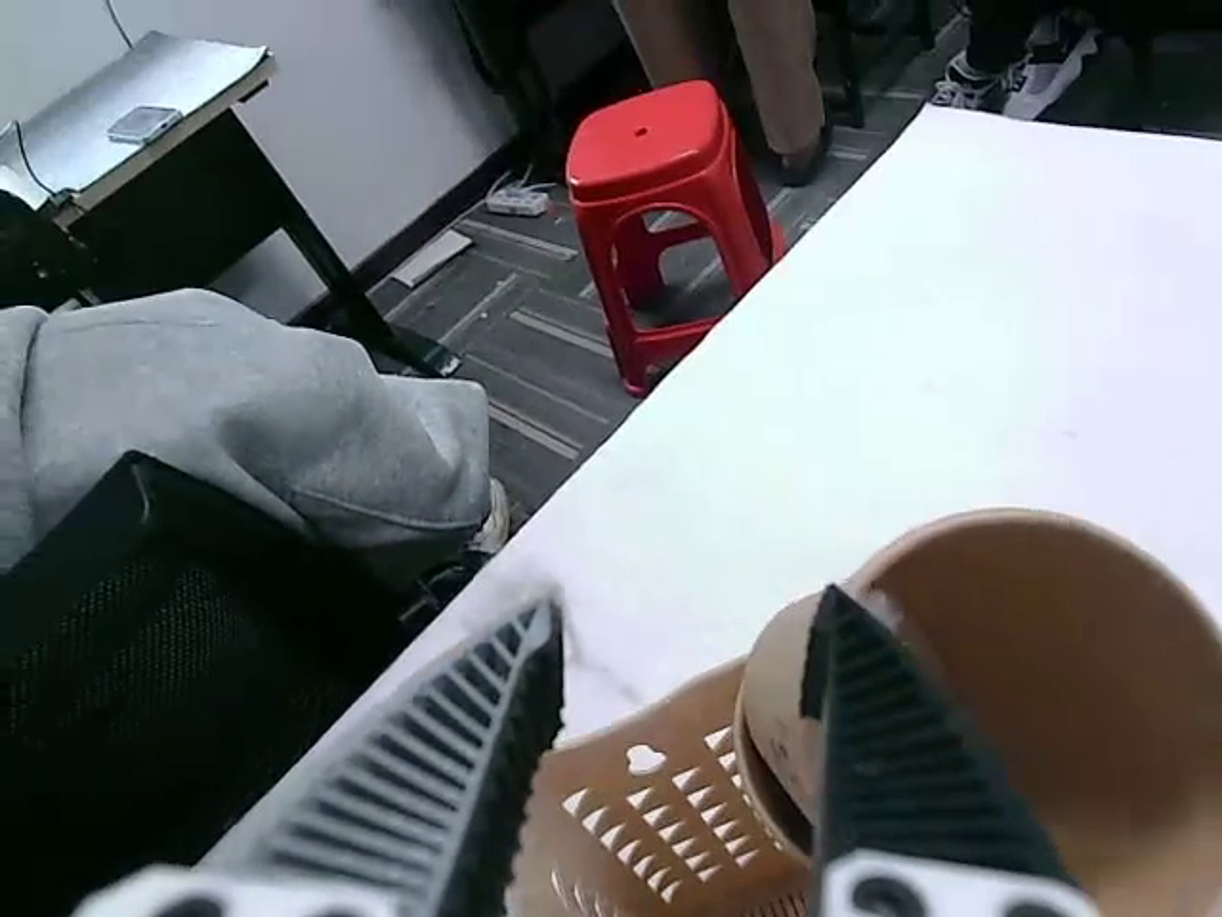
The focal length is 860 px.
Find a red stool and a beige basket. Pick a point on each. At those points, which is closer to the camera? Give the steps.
Red stool: pixel (659, 174), depth: about 127.0 cm
Beige basket: pixel (632, 841), depth: about 29.0 cm
Depths: 29.0 < 127.0
Closer: beige basket
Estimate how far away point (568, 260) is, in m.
1.966
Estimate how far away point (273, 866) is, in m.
0.082
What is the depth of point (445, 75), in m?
2.114
